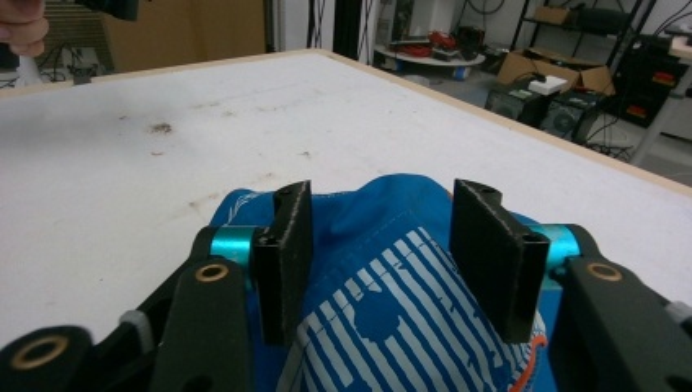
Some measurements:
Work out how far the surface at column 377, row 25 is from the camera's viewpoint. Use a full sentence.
The estimated depth of the surface at column 377, row 25 from the camera is 283.1 cm.
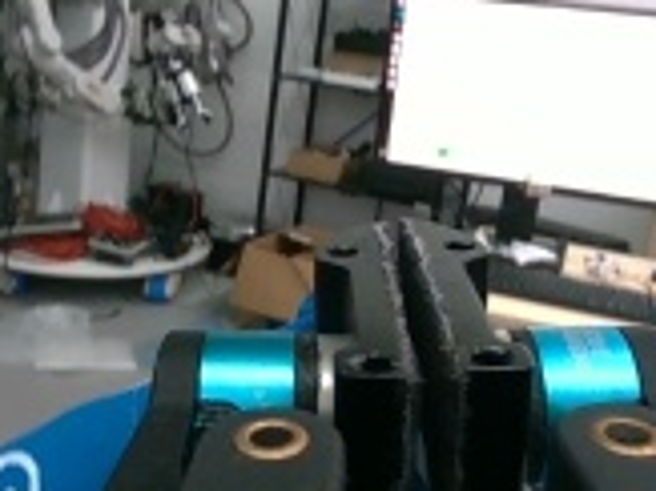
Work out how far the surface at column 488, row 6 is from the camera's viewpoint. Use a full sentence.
The estimated depth of the surface at column 488, row 6 from the camera is 173.3 cm.
